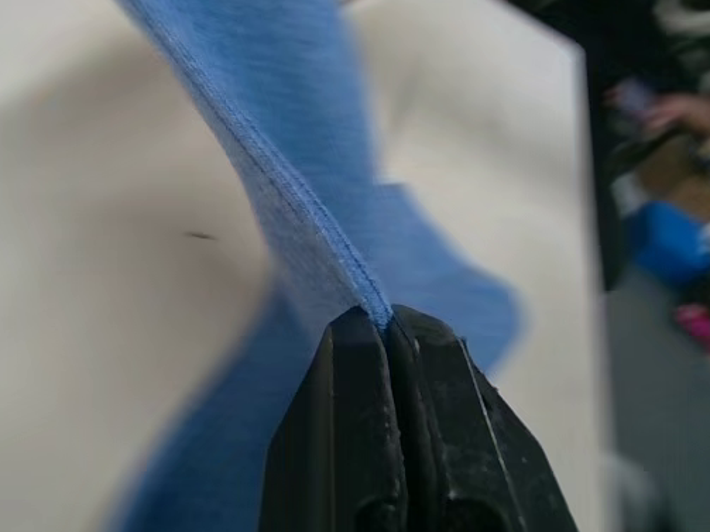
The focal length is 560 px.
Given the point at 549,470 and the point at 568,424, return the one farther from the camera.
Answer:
The point at 568,424 is deeper.
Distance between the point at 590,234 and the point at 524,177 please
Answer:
My estimate is 4.9 centimeters.
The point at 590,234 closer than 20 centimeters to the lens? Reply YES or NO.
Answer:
NO
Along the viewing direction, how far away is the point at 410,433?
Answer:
It's roughly 6.7 centimeters from the lens.
